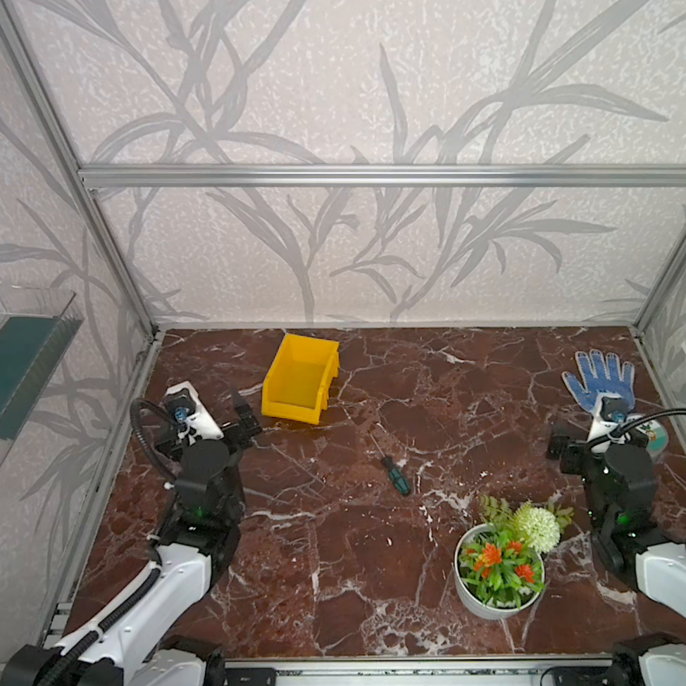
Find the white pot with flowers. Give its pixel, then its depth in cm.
(499, 563), 68.9 cm
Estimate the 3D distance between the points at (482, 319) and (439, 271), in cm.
19.0
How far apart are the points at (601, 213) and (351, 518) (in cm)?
78.7
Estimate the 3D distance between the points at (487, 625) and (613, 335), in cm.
74.1
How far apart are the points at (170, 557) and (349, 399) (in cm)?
57.3
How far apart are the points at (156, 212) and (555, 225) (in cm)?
81.5
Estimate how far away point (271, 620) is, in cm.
82.4
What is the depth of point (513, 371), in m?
1.158
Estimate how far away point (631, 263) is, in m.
1.153
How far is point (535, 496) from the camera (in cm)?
96.2
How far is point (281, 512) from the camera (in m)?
0.940
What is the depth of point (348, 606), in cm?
83.9
